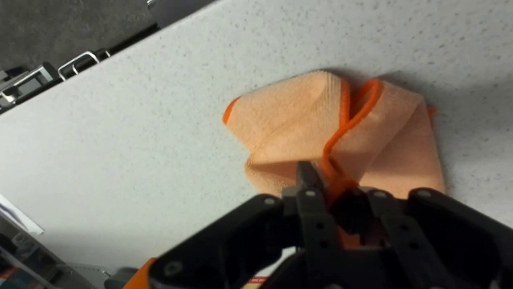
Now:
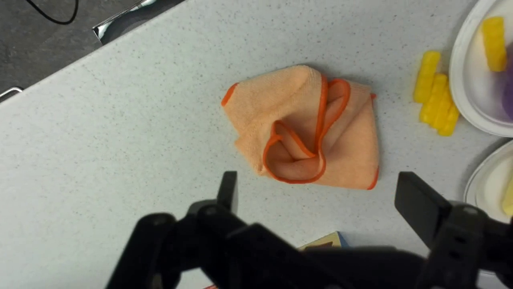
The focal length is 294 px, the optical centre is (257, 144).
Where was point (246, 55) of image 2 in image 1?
[316, 68]
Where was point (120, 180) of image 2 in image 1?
[170, 171]
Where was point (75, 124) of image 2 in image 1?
[126, 113]
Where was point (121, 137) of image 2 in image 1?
[169, 133]
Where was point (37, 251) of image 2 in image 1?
[106, 207]
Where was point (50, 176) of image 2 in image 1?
[109, 153]
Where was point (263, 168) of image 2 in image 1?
hidden
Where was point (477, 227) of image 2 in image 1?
on the gripper
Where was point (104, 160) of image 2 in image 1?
[154, 150]
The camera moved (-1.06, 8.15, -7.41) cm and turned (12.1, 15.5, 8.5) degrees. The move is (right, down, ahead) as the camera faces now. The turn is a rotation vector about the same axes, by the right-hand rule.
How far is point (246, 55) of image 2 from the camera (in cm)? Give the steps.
Same point in image 1: (316, 68)
Lens distortion: small
Without the rotation = (316, 68) rotated by (-12.1, -15.5, -8.5) degrees = (228, 131)
Disparity in y = 131 - 55 = 76 px
Pixels from centre = 131 - 144 = -13 px
Depth = (focal length × move down - pixels from centre × move ahead) / disparity = (294 × 8.15 - (-13) × (-7.41)) / 76 = (2396.1 - 96.33) / 76 = 2299.77 / 76 = 30.3 cm
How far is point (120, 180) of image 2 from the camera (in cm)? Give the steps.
Same point in image 1: (170, 171)
Lens distortion: small
Without the rotation = (170, 171) rotated by (-12.1, -15.5, -8.5) degrees = (77, 266)
Disparity in y = 266 - 180 = 86 px
Pixels from centre = 266 - 144 = 122 px
Depth = (focal length × move down - pixels from centre × move ahead) / disparity = (294 × 8.15 - 122 × (-7.41)) / 86 = (2396.1 - (-904.02)) / 86 = 3300.12 / 86 = 38.4 cm
